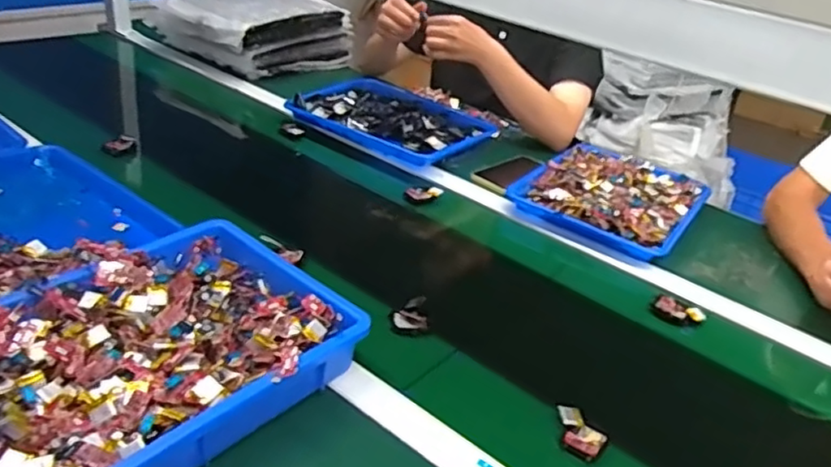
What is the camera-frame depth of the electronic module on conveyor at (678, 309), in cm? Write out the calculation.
Edge pixels: (652, 301), (703, 322)
Actual size across the view: about 6.9 cm
Size in the image = sqrt((703 - 652)^2 + (322 - 301)^2) = 55 px
Focal length: about 640 px
Distance from the camera = focal length * actual size / size in the image = 640 * 6.9 / 55 = 80.3 cm
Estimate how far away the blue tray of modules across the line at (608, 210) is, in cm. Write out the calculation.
Edge pixels: (505, 195), (710, 192)
Actual size across the view: about 33.0 cm
Size in the image = sqrt((710 - 505)^2 + (195 - 192)^2) = 205 px
Distance from the camera = focal length * actual size / size in the image = 640 * 33.0 / 205 = 103.0 cm
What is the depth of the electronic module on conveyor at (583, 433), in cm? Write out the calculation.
Edge pixels: (556, 405), (603, 450)
Actual size across the view: about 6.1 cm
Size in the image = sqrt((603 - 556)^2 + (450 - 405)^2) = 65 px
Distance from the camera = focal length * actual size / size in the image = 640 * 6.1 / 65 = 60.1 cm
